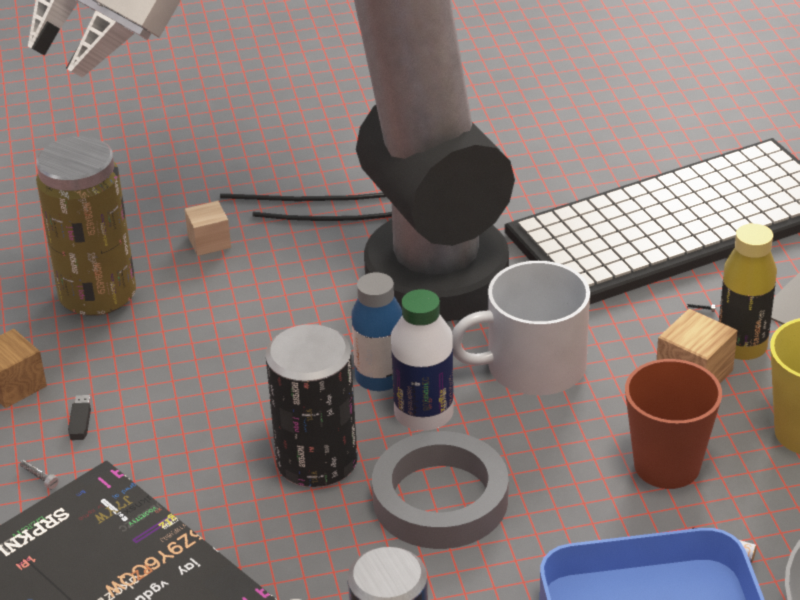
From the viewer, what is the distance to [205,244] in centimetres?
171.8

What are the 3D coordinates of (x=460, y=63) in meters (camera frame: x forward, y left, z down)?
(1.531, -0.050, -0.196)

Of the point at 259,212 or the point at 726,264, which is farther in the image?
the point at 259,212

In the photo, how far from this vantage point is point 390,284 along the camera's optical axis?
1521 millimetres

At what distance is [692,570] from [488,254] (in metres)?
0.384

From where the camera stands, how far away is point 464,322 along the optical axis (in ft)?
5.032

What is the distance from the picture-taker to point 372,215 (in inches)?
69.18

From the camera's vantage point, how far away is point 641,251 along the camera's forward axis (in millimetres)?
1681

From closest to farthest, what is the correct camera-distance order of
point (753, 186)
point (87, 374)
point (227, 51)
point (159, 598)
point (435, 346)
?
1. point (159, 598)
2. point (435, 346)
3. point (87, 374)
4. point (753, 186)
5. point (227, 51)

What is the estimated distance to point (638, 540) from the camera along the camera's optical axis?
138.1cm

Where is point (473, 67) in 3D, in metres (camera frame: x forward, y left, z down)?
(1.967, -0.078, -0.247)

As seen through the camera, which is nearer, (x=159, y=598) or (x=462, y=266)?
(x=159, y=598)

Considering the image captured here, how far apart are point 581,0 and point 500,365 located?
2.148 feet

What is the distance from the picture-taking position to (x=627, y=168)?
1.813 m

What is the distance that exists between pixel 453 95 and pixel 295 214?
11.68 inches

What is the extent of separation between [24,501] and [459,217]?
1.420 feet

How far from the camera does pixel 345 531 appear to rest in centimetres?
144.2
